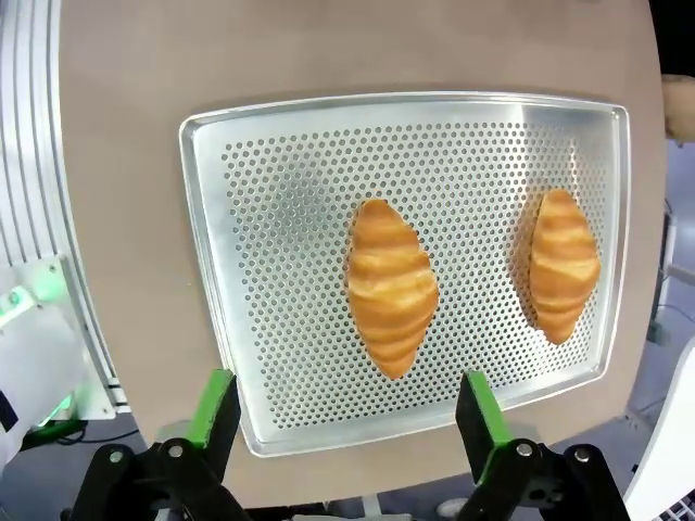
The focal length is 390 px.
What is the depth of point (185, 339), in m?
0.314
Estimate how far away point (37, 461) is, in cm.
130.7
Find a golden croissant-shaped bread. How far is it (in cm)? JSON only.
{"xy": [392, 281], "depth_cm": 27.5}
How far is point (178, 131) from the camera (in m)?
0.266
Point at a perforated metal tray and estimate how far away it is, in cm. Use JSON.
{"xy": [278, 174], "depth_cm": 28.6}
